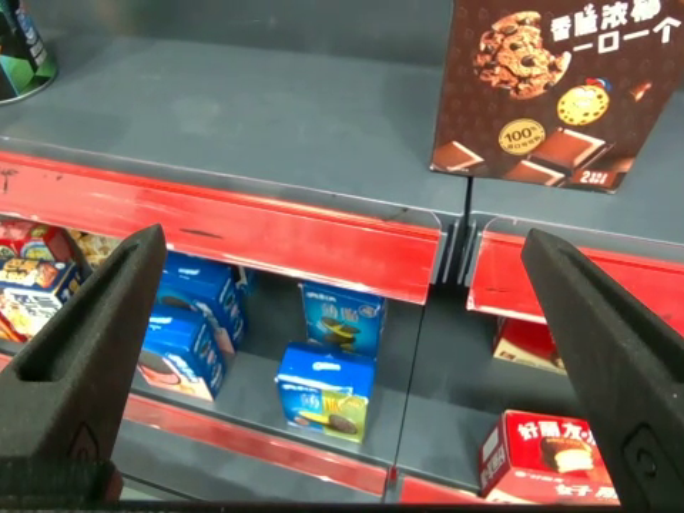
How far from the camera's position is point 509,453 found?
45.2cm

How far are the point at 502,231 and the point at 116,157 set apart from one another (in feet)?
0.710

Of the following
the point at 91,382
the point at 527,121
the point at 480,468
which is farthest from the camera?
the point at 480,468

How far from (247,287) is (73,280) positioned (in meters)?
0.212

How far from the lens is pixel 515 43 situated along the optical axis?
191 millimetres

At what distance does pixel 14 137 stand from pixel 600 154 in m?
0.330

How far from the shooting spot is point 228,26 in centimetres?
36.3

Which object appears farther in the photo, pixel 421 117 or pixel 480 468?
pixel 480 468

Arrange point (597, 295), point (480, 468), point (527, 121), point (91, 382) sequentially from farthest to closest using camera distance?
point (480, 468) → point (527, 121) → point (597, 295) → point (91, 382)

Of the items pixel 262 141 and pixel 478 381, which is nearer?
pixel 262 141

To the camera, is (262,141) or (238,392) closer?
(262,141)

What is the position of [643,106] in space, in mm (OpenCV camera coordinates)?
(125, -63, 201)

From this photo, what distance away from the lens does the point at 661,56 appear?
7.25 inches

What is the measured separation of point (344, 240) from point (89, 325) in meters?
0.170

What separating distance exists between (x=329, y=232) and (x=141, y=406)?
467 millimetres

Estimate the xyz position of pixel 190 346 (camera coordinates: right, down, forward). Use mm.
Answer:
(-161, 96, 483)

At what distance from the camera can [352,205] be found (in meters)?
0.241

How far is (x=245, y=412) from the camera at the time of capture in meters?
0.558

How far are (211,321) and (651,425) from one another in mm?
506

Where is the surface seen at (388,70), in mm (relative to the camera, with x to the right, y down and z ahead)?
(31, -126, 316)

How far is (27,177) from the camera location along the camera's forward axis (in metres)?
0.272

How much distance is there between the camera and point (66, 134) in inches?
10.96

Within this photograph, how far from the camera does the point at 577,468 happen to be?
0.443 meters
